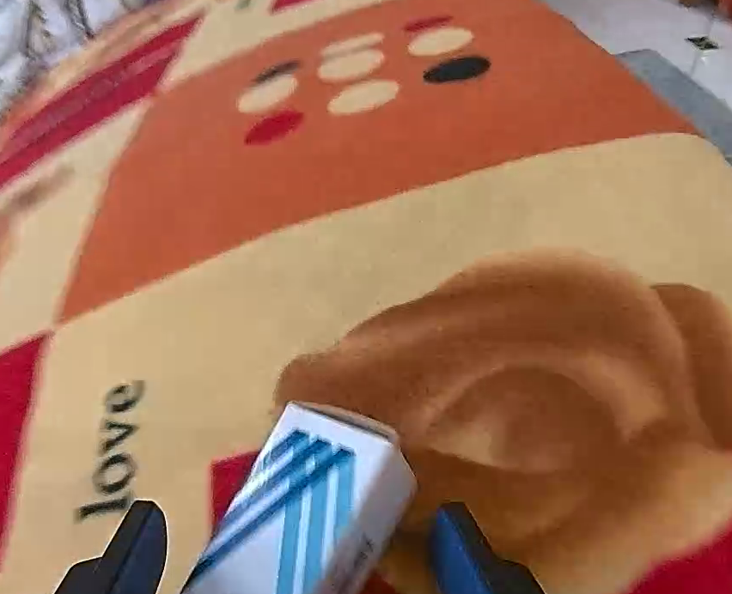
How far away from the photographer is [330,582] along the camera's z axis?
0.310 feet

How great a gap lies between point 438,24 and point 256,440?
28.5 centimetres

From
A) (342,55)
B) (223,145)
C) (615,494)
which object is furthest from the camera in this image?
(342,55)

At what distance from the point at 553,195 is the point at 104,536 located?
195 millimetres

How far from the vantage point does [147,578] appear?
9.1 centimetres

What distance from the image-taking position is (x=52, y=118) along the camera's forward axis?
1.697 feet

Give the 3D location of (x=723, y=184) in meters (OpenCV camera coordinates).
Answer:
(0.138, -0.048, 0.167)

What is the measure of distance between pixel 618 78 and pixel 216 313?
22.0 cm

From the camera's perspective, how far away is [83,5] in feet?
4.305

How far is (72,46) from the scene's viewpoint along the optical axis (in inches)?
53.30

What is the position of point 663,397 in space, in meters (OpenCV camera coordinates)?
(0.081, 0.023, 0.124)

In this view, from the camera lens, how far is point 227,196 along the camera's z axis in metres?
0.247

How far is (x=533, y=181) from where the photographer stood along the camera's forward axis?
0.191 meters

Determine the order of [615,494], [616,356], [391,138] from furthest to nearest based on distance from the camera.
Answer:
[391,138] → [616,356] → [615,494]

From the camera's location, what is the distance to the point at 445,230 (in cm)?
18.7

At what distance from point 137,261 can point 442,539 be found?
0.197m

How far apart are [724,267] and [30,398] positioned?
0.915 ft

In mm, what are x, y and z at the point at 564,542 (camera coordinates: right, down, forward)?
(49, 55, 109)

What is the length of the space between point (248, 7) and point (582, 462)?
0.549 metres

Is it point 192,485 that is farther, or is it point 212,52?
point 212,52

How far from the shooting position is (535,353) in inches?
5.69

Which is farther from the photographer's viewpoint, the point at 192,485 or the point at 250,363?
the point at 250,363

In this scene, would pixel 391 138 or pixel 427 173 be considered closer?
pixel 427 173
